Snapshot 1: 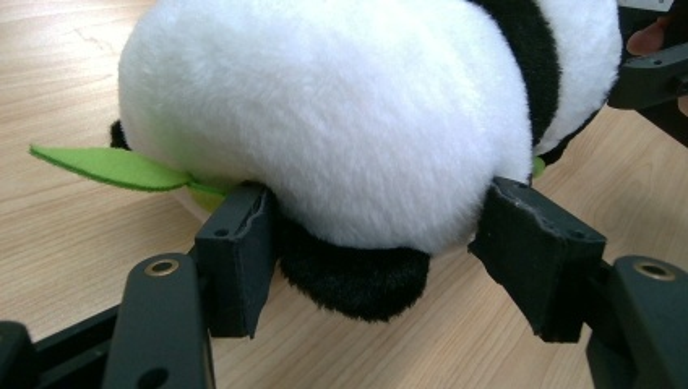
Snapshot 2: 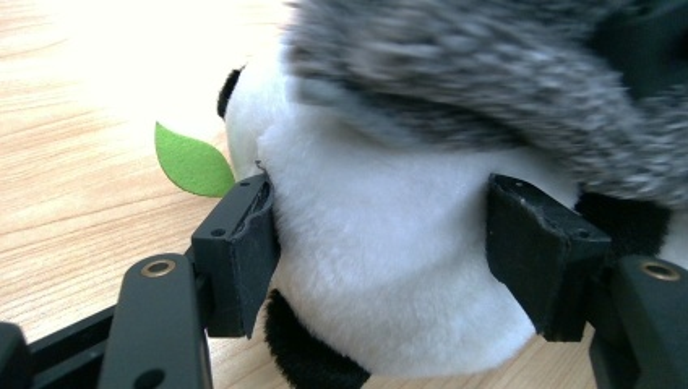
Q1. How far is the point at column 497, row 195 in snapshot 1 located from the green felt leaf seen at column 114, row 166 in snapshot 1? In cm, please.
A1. 11.6

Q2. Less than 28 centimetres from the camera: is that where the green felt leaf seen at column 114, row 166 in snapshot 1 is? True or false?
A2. true

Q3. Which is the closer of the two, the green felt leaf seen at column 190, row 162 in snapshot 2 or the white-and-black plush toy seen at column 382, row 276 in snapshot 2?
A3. white-and-black plush toy

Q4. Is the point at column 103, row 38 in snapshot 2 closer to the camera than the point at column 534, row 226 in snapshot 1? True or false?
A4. false

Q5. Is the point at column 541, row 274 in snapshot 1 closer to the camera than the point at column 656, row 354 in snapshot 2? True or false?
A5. false

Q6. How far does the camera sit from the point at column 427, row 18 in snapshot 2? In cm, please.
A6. 6.3

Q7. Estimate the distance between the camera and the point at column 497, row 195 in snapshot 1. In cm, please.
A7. 8.9

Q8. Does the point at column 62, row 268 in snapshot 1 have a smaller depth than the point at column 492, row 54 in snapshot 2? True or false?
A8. false

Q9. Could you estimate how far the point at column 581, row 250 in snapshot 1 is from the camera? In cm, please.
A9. 6.6

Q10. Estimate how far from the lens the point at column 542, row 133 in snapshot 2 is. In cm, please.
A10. 8.0

